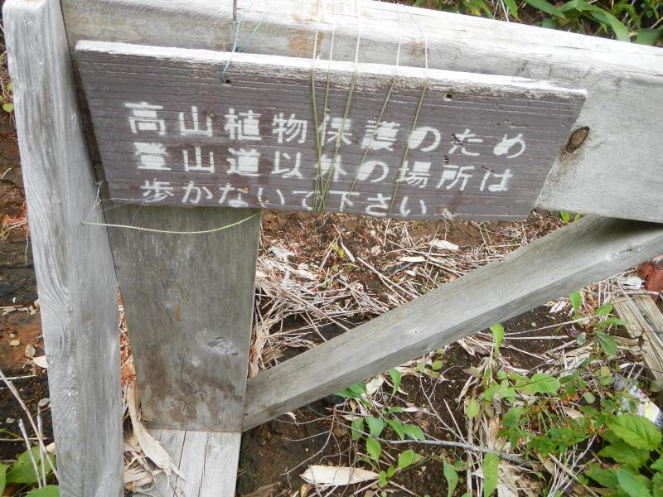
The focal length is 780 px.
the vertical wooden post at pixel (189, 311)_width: 15.6 cm
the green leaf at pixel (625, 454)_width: 3.3 cm
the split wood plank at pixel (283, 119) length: 44.8 cm
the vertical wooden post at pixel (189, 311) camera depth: 97.0 cm
